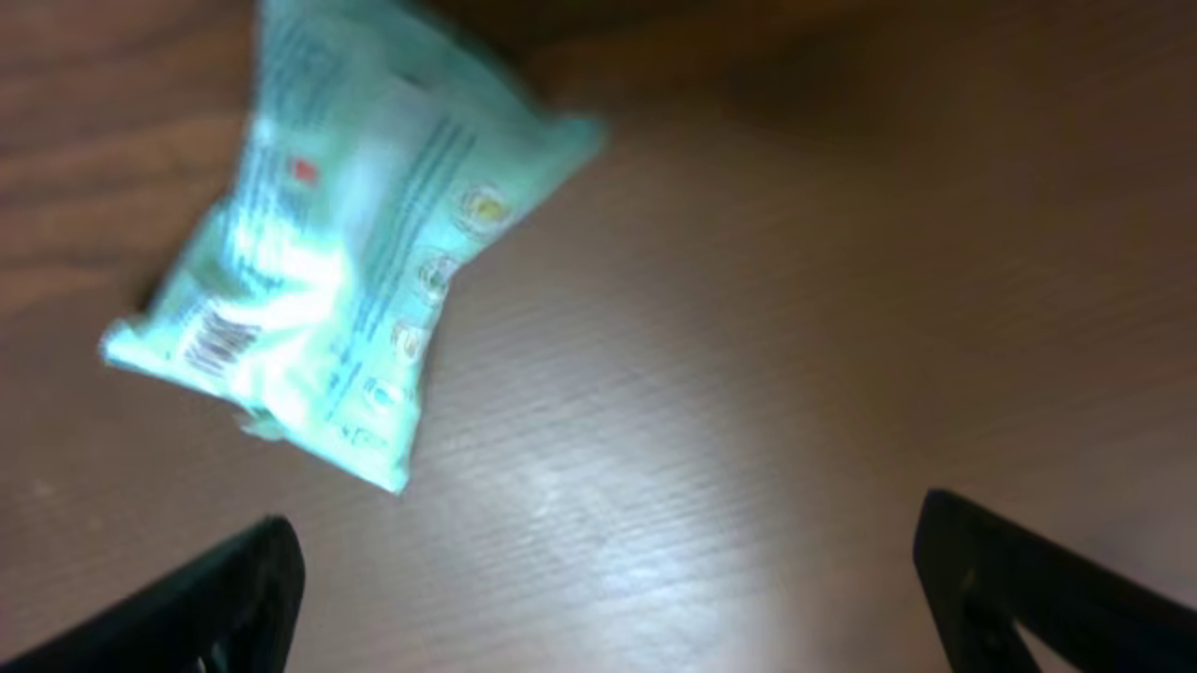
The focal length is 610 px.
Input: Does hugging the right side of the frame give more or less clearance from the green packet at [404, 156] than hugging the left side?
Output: More
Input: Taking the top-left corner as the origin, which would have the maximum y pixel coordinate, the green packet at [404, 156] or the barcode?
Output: The barcode
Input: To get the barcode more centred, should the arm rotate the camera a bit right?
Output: No
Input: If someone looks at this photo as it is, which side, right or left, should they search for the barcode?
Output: Left
